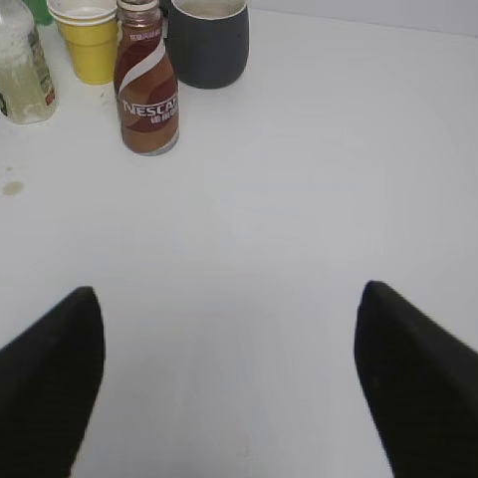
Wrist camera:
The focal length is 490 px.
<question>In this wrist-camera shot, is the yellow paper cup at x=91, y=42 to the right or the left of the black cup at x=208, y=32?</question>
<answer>left</answer>
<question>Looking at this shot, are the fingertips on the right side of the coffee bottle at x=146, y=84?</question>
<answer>yes</answer>
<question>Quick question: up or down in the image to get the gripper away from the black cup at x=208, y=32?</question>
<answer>down</answer>
